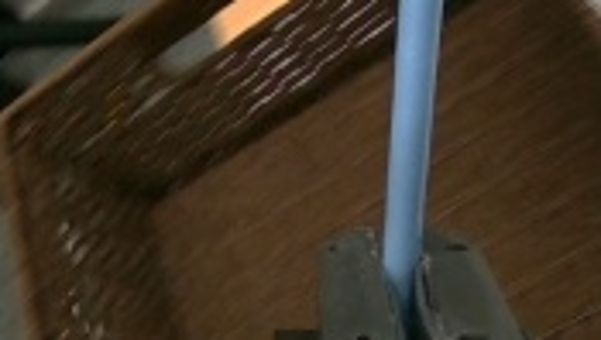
Where along the depth axis is the spot at column 516, row 101, counting from the camera?
37.4 cm

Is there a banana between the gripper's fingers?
No, there isn't.

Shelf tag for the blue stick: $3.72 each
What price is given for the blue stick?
$3.72 each

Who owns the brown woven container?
The photo can't tell me that.

Work out how far the basket at column 156, row 180 is from the camera's viewpoint.
43.9 cm

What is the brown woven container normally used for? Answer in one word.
Storage

